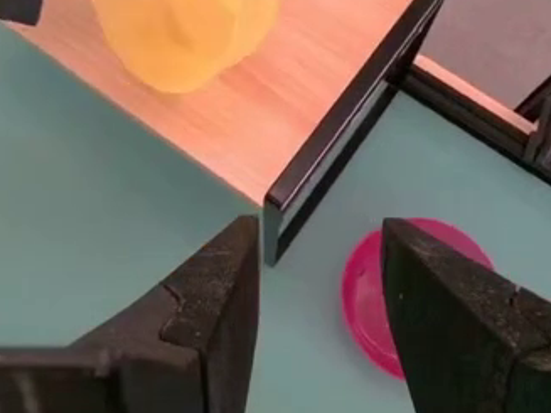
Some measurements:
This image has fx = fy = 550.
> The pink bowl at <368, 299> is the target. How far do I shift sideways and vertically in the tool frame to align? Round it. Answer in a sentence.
The in-plane displacement from the gripper axis to the pink bowl at <368, 299> amounts to 7 cm to the right and 21 cm down.
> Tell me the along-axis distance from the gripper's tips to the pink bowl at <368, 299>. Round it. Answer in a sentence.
The approach-axis offset between the TCP and the pink bowl at <368, 299> is 27 cm.
